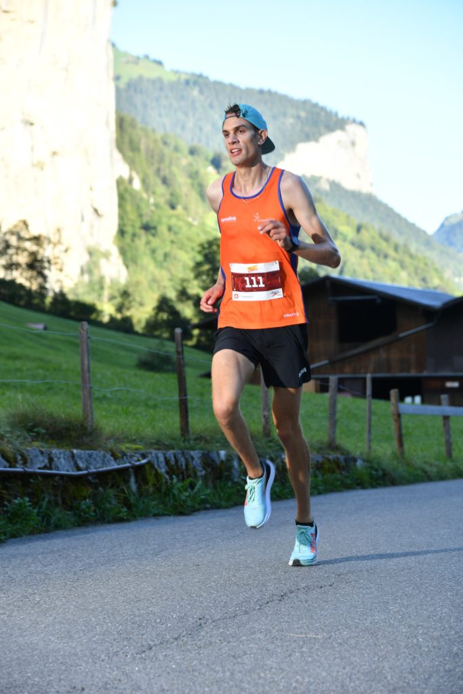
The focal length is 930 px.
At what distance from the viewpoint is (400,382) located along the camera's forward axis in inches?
1881

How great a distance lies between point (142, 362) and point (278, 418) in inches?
1460

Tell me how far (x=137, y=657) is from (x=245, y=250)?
8.68 feet

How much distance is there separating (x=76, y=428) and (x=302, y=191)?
4.17 m

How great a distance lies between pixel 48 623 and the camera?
12.6 feet

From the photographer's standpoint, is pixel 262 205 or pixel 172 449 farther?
pixel 172 449

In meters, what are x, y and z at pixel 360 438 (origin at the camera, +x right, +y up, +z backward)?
(3.17, -2.25, -22.97)

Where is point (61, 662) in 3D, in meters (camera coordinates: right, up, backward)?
(-0.60, -1.12, -3.30)

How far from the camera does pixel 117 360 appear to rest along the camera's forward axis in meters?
53.1

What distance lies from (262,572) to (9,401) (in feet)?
25.2

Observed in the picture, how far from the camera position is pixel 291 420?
5.42 meters

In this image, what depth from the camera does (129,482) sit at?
8336mm

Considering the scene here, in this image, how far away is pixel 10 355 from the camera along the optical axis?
38.9 meters

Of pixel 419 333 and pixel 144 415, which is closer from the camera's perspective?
pixel 144 415

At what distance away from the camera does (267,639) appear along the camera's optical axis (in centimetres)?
357

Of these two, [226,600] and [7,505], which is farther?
[7,505]

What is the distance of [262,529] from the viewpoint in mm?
7328

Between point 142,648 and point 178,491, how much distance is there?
5293 mm

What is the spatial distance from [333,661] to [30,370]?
2867 centimetres

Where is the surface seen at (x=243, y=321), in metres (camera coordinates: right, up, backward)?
(0.07, 0.15, -5.41)

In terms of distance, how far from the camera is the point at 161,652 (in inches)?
134

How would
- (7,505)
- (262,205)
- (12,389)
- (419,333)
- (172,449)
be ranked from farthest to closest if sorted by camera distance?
(419,333)
(12,389)
(172,449)
(7,505)
(262,205)

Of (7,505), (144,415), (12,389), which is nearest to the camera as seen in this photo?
(7,505)
